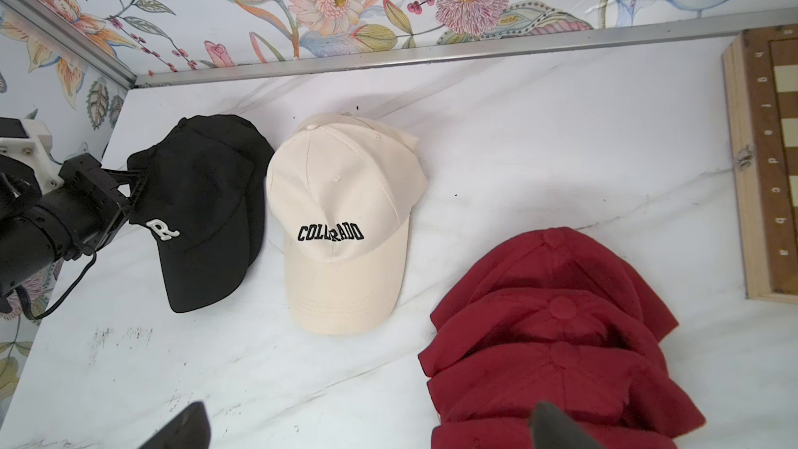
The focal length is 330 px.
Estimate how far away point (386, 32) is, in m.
0.496
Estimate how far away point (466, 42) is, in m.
0.480
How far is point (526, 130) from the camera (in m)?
0.394
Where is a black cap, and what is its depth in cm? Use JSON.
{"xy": [197, 196], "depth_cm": 45.8}
